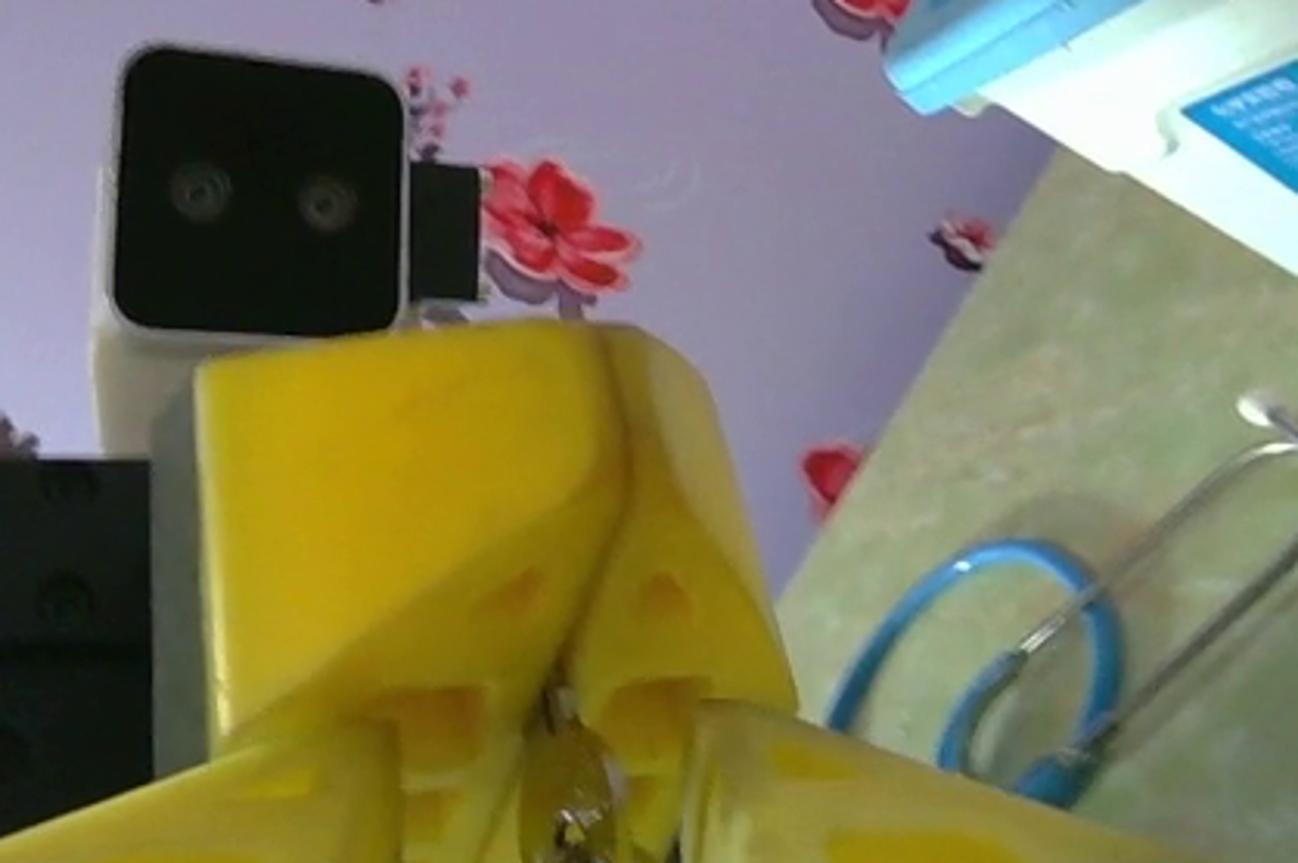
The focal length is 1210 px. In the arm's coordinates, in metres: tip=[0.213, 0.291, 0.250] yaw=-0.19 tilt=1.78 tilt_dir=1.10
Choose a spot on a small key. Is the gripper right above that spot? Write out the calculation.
Small key: pixel (566, 755)
Going straight down, the gripper lands at: (540, 764)
Offset right in the picture: about 0.002 m
Offset up in the picture: about -0.001 m
Picture right, in the arm's axes = (cos(yaw), sin(yaw)) = (cos(-0.19), sin(-0.19)) = (0.982, -0.189)
Picture up, in the arm's axes = (-sin(yaw), cos(yaw)) = (0.189, 0.982)
Move = offset right * picture right + offset up * picture up = 0.002 * (0.982, -0.189) + (-0.001) * (0.189, 0.982) = (0.002, -0.001) m
Goal = tip + move = (0.213, 0.291) + (0.002, -0.001) = (0.215, 0.290) m
Length of the move = sqrt(0.002^2 + (-0.001)^2) = 0.002 m
Lined up (within 0.02 m)? 0.002 < 0.02, so yes
